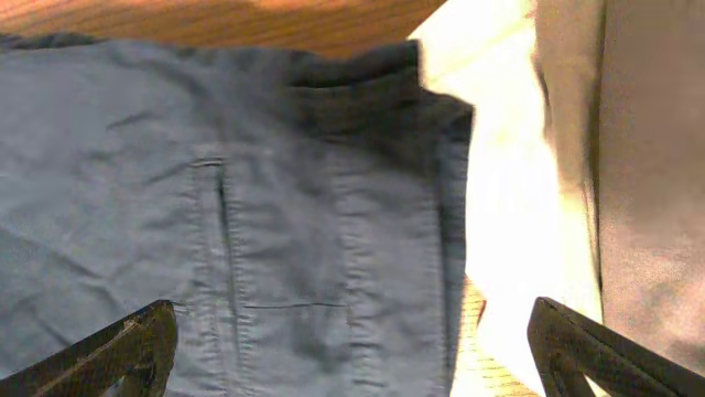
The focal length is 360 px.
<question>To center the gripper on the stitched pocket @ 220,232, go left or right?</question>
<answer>left</answer>
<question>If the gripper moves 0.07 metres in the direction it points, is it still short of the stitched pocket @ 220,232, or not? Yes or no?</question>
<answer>yes</answer>
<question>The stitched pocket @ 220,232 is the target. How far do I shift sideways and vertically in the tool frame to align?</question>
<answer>left 0.073 metres; down 0.030 metres</answer>
